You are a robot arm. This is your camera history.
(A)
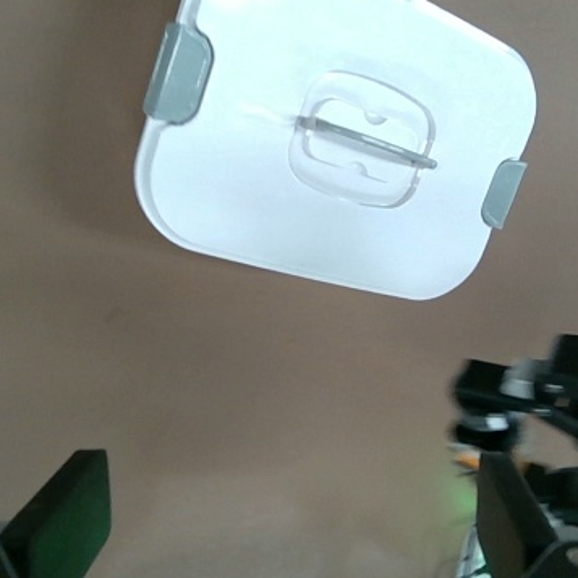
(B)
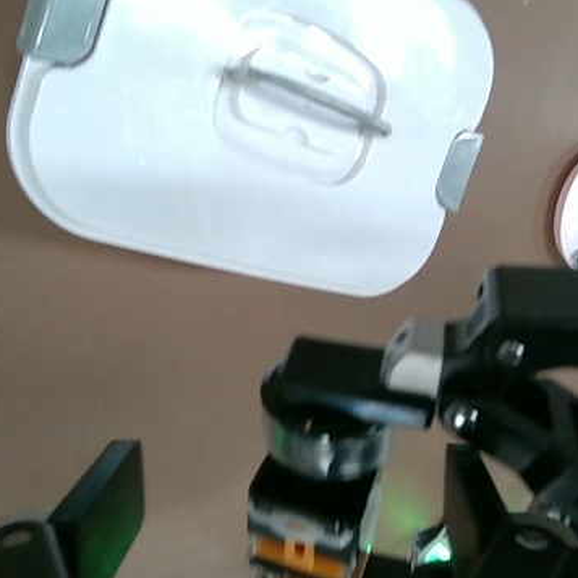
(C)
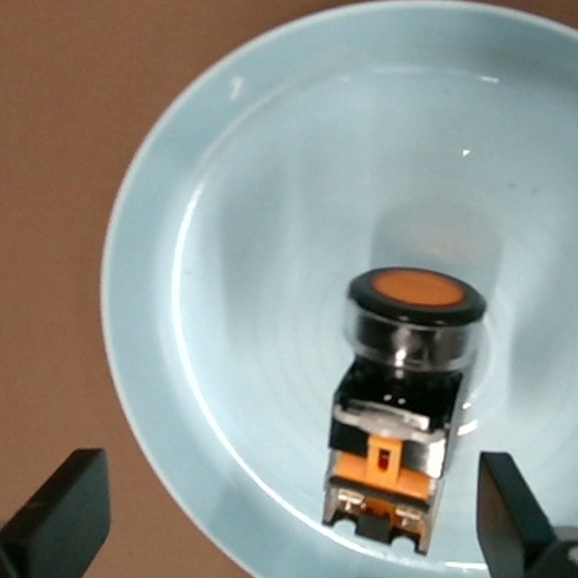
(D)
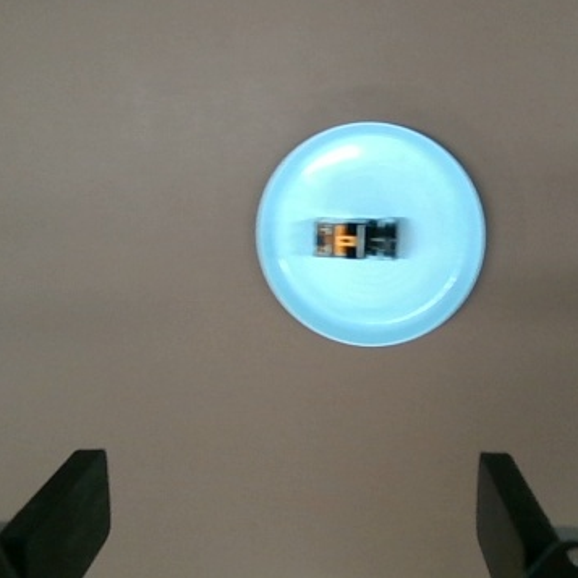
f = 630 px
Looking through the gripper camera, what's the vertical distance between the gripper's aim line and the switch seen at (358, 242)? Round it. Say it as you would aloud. Four centimetres up.
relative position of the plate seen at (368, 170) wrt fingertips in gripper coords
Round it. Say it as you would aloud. Four centimetres to the right, ten centimetres up, thirty-six centimetres forward.
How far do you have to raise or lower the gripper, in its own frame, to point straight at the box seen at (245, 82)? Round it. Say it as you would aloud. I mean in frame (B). Fifteen centimetres up.
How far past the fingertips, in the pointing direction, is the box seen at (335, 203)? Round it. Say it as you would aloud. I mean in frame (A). Thirty-five centimetres.
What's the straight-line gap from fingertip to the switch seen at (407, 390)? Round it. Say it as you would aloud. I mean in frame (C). Four centimetres.
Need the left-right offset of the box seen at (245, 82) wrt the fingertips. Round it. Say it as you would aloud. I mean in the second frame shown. Four centimetres to the left.
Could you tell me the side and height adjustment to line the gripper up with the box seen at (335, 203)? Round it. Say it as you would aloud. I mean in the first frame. One centimetre to the right, seven centimetres up.
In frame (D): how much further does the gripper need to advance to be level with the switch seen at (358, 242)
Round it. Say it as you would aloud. Thirty-four centimetres.
